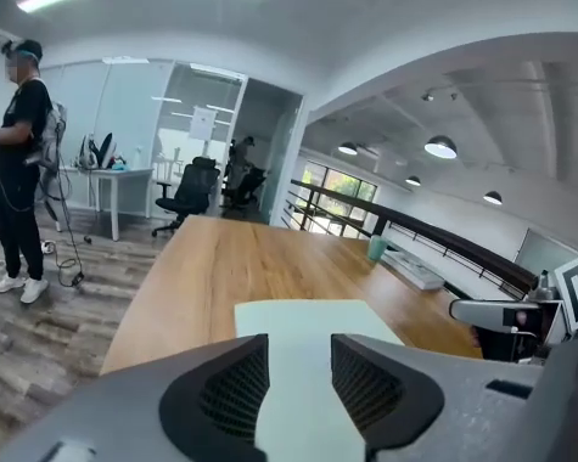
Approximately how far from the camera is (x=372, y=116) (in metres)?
4.15

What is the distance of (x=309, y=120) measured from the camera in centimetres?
304.6

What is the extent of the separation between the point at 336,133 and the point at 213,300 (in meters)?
6.15

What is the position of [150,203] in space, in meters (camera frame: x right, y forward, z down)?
(-2.077, 2.424, -0.439)

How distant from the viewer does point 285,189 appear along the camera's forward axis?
295.1 cm

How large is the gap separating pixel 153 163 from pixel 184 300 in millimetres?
2868

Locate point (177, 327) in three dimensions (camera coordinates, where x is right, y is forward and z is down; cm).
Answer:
(-17.9, 24.4, 14.9)

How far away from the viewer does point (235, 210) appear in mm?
3903

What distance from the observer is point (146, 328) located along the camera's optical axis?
0.724 feet

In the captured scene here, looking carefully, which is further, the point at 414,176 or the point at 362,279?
the point at 414,176

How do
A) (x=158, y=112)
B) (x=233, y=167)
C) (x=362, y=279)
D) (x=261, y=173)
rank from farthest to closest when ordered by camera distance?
(x=233, y=167) → (x=261, y=173) → (x=158, y=112) → (x=362, y=279)

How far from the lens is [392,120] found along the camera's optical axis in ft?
13.10

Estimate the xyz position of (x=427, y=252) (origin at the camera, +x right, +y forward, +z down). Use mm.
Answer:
(4910, 5441, 686)

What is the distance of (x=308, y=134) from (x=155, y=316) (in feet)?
19.29

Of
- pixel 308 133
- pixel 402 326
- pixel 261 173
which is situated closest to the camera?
pixel 402 326

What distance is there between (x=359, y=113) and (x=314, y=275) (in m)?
5.29

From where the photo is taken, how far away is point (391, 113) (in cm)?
369.7

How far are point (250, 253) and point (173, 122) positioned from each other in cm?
273.9

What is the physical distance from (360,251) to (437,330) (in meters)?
0.50

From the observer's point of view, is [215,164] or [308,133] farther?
[308,133]

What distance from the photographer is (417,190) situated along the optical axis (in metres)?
6.22

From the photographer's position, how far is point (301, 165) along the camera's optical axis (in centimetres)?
577.5

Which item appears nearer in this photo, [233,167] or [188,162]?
[188,162]
